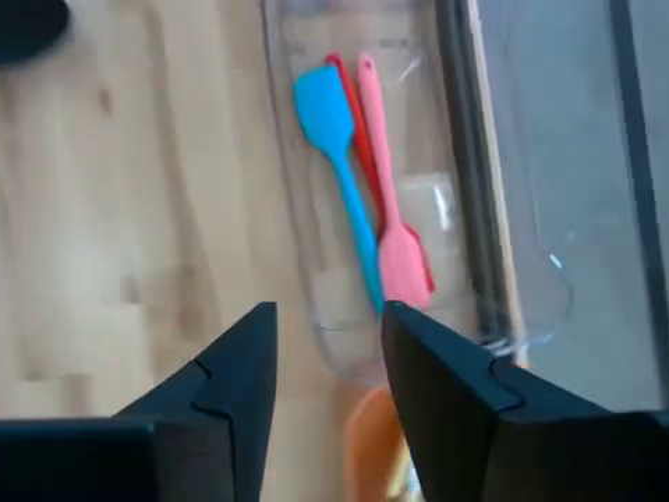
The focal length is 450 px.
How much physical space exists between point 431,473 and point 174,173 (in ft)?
1.008

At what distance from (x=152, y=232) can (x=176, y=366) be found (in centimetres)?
10.3

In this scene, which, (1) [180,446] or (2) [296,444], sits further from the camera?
(2) [296,444]

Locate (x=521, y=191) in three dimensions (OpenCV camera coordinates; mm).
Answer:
(160, -51, 405)

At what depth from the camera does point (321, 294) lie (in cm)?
36.7

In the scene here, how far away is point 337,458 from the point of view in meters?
0.370

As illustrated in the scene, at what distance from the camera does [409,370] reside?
91 mm

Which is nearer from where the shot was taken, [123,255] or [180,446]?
[180,446]

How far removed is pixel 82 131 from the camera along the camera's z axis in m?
0.320

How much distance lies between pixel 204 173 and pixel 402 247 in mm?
167

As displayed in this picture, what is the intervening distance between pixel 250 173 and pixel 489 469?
315mm

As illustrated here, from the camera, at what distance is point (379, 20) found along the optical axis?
1.261 feet

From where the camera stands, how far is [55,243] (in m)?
0.314

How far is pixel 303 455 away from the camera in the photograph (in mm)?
362

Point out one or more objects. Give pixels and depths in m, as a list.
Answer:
- pink spatula (389, 209): 0.370 m
- teal spatula (336, 155): 0.362 m
- red utensil (357, 133): 0.366 m

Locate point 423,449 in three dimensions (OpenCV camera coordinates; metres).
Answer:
(0.016, 0.037, 0.086)

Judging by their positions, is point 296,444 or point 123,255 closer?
point 123,255

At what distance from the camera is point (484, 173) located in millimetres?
393
